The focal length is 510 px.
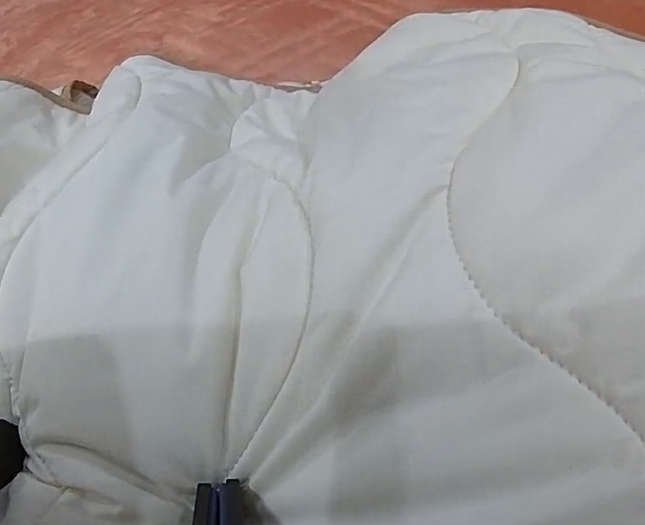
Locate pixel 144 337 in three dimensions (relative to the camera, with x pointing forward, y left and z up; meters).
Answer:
(0.112, 0.041, -0.017)

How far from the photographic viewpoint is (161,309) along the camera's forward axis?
0.374 ft

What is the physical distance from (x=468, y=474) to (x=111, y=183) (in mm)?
116

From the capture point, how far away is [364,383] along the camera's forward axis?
0.10 m

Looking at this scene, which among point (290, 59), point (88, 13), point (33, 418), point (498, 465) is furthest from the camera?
point (88, 13)

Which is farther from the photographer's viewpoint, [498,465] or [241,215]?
[241,215]

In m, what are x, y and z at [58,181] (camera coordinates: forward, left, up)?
(0.141, 0.079, 0.028)

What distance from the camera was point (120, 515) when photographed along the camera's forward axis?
10.5 cm

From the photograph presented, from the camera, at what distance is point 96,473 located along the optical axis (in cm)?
10.8

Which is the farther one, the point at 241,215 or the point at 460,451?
the point at 241,215

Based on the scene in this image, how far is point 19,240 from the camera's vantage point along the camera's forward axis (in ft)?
0.43

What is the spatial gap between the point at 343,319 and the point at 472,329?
0.03m

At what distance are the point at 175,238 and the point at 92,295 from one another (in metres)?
0.03

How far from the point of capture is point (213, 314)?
113 millimetres

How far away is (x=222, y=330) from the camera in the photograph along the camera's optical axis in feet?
0.37

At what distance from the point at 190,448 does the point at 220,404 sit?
0.49 inches

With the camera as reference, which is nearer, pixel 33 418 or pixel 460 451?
pixel 460 451

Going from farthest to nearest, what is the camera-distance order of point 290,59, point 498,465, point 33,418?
point 290,59
point 33,418
point 498,465

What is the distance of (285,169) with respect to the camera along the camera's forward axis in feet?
0.45

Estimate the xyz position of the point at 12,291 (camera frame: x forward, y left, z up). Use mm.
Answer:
(123, 85, -5)

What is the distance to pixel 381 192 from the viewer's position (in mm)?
121

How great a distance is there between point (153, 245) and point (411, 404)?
2.83 inches

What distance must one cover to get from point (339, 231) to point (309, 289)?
0.02 m
